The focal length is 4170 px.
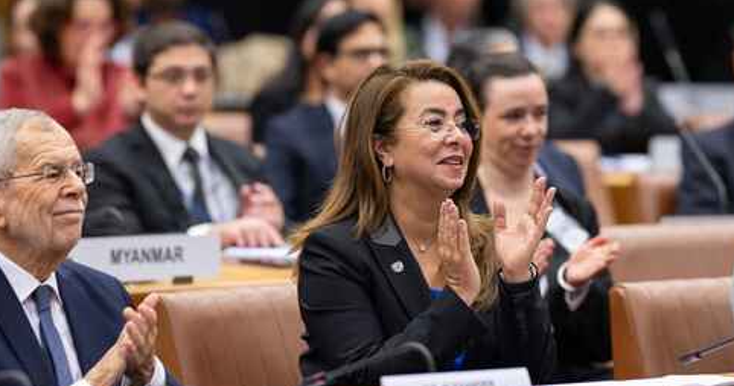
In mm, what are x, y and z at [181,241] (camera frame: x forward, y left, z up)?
(9890, 438, -115)

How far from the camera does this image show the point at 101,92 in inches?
633

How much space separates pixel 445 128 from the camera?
8.11 meters

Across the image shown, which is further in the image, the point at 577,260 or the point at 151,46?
the point at 151,46

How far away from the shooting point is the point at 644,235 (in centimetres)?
1030

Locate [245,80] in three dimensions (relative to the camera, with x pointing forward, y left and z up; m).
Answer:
(21.35, 0.62, 0.58)

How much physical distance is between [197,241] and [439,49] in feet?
43.2

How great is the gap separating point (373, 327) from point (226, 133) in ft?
28.0

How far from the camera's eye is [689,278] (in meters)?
10.3

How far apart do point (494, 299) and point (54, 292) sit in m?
0.87

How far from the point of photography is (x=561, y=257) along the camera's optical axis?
10.2m

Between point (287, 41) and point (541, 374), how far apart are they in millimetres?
14976

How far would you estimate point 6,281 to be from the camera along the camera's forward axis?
23.5 feet

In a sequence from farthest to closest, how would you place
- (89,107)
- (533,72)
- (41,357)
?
(89,107)
(533,72)
(41,357)

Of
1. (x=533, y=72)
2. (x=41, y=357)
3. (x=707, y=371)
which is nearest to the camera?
(x=41, y=357)

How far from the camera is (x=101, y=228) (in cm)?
1119

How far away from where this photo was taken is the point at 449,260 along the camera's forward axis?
7.54 metres

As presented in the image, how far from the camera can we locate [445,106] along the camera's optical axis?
8165mm

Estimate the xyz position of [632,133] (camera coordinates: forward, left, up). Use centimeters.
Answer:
(1841, -117, 26)

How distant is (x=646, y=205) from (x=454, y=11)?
31.2 ft

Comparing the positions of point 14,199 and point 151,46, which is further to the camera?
point 151,46

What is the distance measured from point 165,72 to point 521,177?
2081 mm
